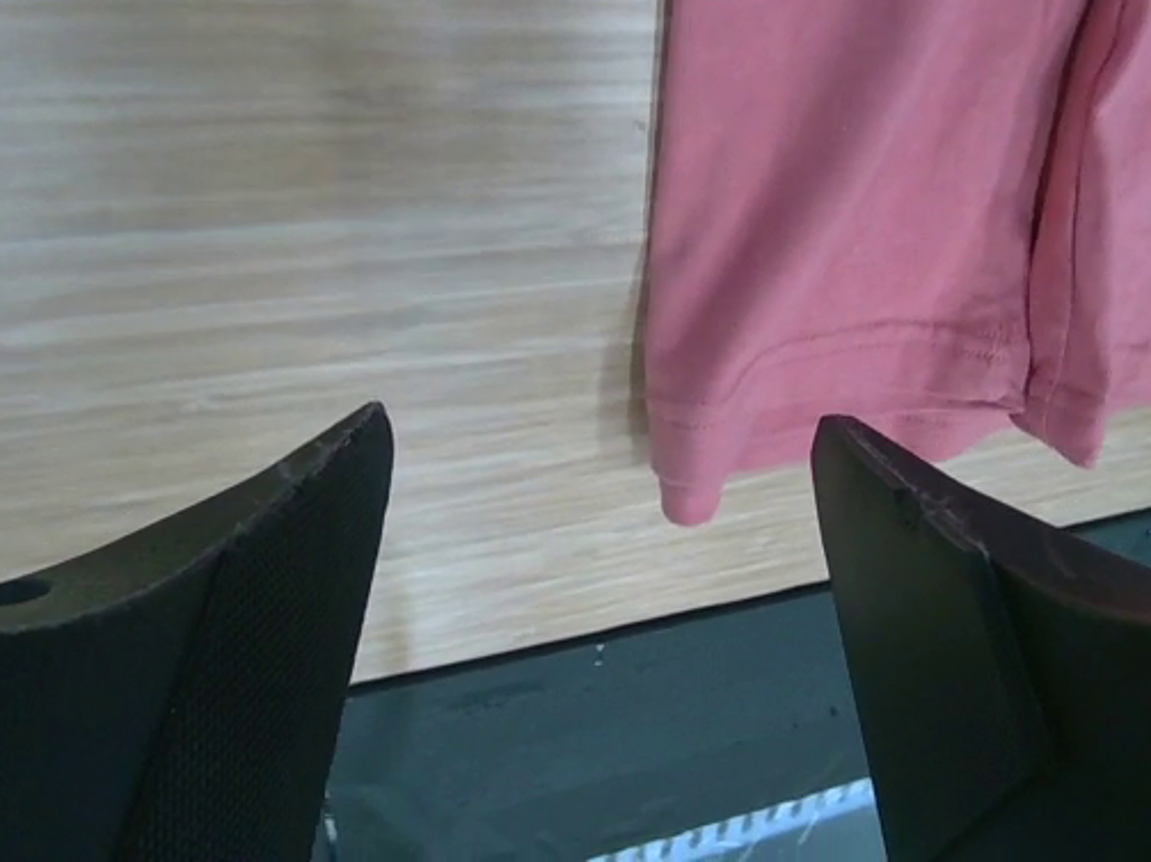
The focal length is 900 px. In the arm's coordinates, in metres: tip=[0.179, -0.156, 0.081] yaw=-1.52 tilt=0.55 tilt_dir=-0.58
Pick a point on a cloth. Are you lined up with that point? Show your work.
Cloth: at (1010, 74)
Spot straight below the gripper: (506, 271)
Gap right in the image ~ 0.135 m
Gap up in the image ~ 0.038 m
Image right, in the arm's axes = (cos(yaw), sin(yaw)) = (cos(-1.52), sin(-1.52)) = (0.051, -0.999)
Image up, in the arm's axes = (-sin(yaw), cos(yaw)) = (0.999, 0.051)
Move = gap right * image right + gap up * image up = 0.135 * (0.051, -0.999) + 0.038 * (0.999, 0.051) = (0.045, -0.133) m
Target = tip + move = (0.179, -0.156) + (0.045, -0.133) = (0.224, -0.289) m
Distance to move = sqrt(0.045**2 + (-0.133)**2) = 0.140 m
Lined up (within 0.02 m)? 0.140 >= 0.02, so no
